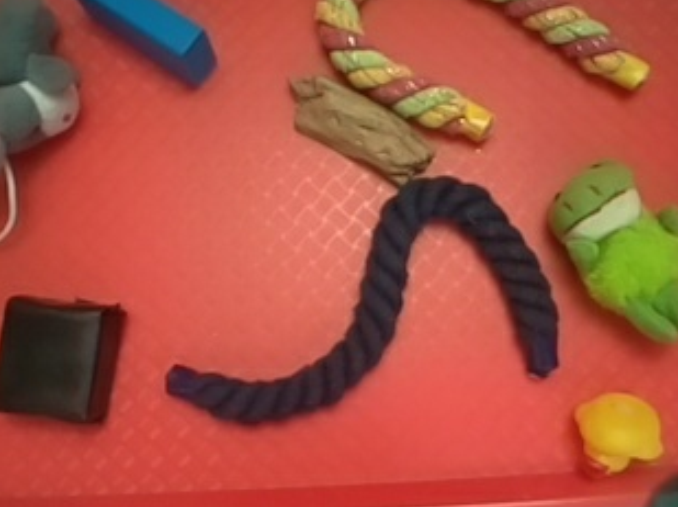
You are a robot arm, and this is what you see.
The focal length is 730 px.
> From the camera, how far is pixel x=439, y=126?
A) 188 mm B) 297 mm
B
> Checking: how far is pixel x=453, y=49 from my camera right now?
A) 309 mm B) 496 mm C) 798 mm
A
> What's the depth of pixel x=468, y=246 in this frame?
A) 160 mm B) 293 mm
B
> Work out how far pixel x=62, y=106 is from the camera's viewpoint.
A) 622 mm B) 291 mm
B
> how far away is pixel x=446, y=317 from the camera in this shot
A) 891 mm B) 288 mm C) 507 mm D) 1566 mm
B
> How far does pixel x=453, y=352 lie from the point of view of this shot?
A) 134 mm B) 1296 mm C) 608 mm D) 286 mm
D
